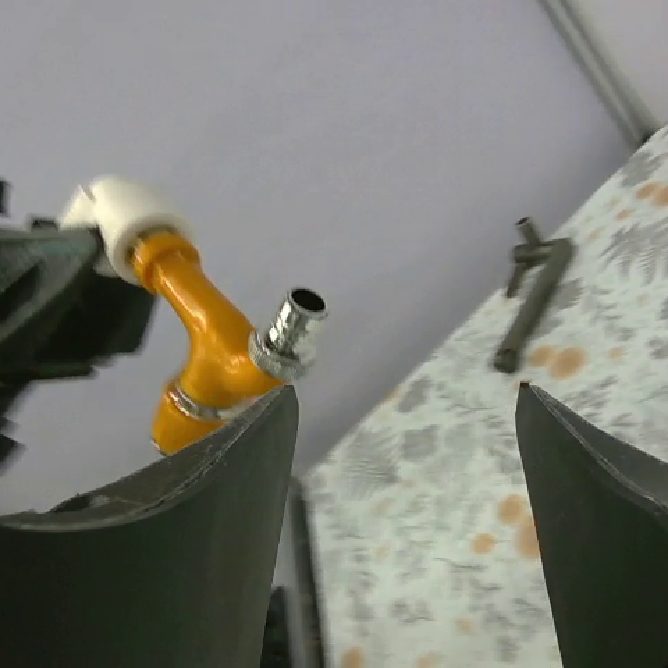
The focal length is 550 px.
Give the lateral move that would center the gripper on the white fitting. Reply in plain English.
My estimate is 0.119 meters to the left.
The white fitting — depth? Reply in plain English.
It's 0.231 meters away.
